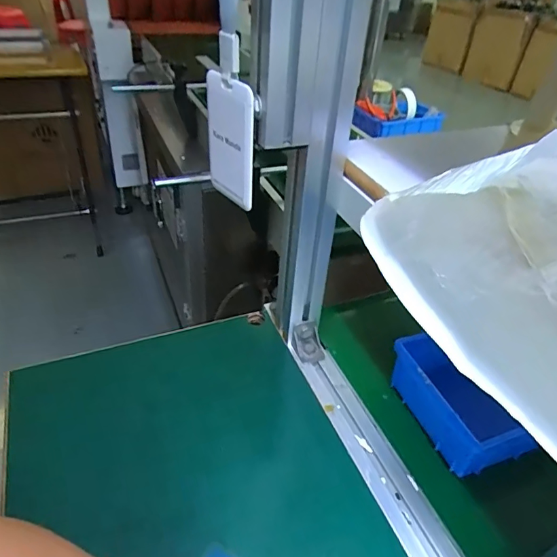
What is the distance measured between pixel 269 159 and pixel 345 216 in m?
0.236

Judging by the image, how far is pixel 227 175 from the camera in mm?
414

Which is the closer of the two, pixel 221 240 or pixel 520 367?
pixel 520 367

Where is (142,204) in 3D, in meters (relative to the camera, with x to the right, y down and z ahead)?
(-0.557, -0.304, 1.838)

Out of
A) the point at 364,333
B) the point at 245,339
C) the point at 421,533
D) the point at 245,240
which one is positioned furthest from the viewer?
the point at 245,240

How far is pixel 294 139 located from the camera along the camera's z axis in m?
0.384

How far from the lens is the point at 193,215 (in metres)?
1.093

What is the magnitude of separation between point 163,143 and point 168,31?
1.025 ft

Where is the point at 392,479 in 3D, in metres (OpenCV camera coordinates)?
(0.108, 0.189, 0.423)

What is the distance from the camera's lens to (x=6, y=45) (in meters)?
1.129

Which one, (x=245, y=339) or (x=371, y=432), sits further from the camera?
(x=245, y=339)

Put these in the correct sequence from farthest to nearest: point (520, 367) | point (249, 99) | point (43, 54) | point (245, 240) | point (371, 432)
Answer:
point (43, 54)
point (245, 240)
point (371, 432)
point (249, 99)
point (520, 367)

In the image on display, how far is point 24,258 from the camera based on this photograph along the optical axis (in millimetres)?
1575

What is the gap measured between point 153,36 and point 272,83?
3.669ft

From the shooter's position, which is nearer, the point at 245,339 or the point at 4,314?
the point at 245,339

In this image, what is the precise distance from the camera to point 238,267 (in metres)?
1.149

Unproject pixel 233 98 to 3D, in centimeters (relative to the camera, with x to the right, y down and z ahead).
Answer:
(-3.7, -14.6, 36.5)

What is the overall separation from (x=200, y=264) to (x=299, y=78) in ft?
3.001

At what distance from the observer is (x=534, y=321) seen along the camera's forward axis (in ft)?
0.699

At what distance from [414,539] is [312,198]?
0.317m

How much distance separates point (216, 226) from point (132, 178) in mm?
970

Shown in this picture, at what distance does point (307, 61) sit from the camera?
0.349m

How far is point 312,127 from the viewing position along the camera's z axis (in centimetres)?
38.2
